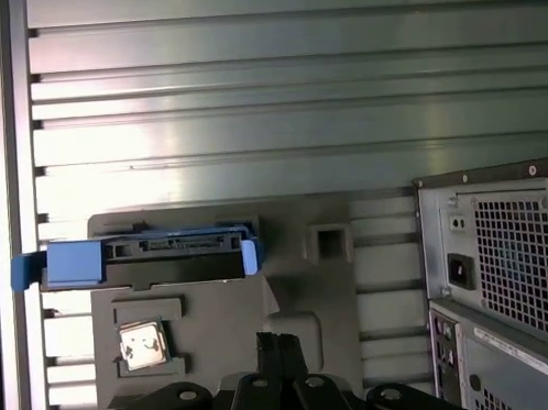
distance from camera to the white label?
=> 0.278 m
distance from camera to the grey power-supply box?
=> 0.267 m
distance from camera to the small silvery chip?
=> 0.341 m
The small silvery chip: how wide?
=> 0.035 m
